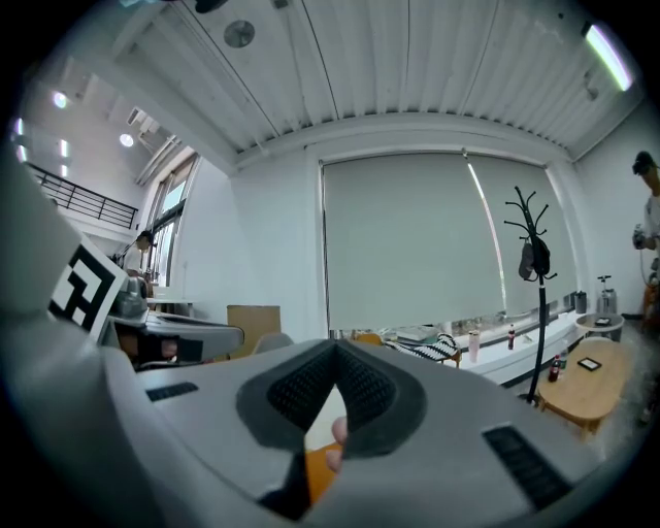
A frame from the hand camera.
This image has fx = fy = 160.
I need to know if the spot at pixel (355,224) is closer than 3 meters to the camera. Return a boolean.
true
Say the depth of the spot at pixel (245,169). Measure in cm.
It's about 164.2 centimeters away.
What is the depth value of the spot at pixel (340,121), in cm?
132.3 centimeters, roughly.
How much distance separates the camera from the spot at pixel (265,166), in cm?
Its depth is about 156.7 centimeters.
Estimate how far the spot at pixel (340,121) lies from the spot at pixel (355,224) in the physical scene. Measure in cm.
They're about 119.4 centimeters apart.
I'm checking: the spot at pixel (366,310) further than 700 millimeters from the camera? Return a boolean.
true
